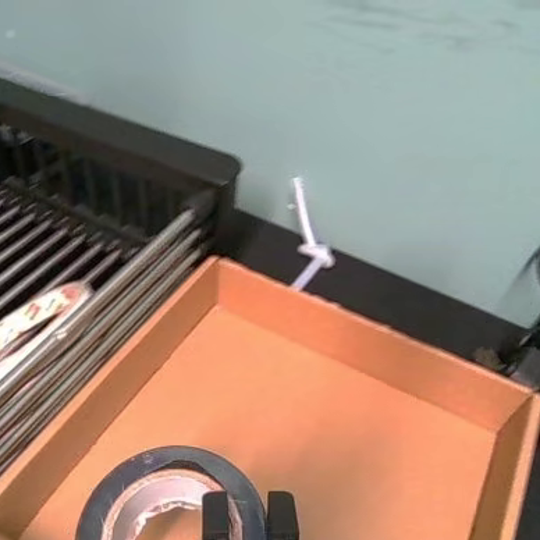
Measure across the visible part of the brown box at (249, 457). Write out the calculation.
Actual size: about 21.1 cm
Edges: (58, 414), (517, 519)
Apparent size = sqrt((517 - 58)^2 + (519 - 414)^2) = 471 px
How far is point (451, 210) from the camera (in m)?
0.359
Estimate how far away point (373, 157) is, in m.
0.365
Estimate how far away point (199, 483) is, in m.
0.185
